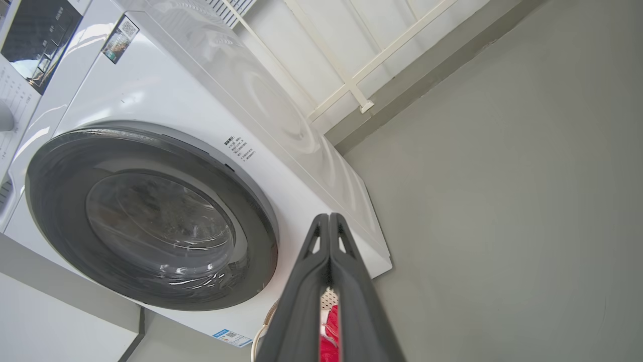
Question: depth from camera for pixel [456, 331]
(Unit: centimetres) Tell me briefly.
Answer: From the viewpoint of this photo, pixel [456, 331] is 44.9cm away.

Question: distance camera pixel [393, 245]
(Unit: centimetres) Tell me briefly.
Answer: The estimated depth of pixel [393, 245] from the camera is 68.2cm.

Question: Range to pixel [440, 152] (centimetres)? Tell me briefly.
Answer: Pixel [440, 152] is at a depth of 79.5cm.

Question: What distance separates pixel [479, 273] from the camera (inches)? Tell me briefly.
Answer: The z-distance from the camera to pixel [479, 273] is 19.1in.

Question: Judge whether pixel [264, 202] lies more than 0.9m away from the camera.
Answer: No

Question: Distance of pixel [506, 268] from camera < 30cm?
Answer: No

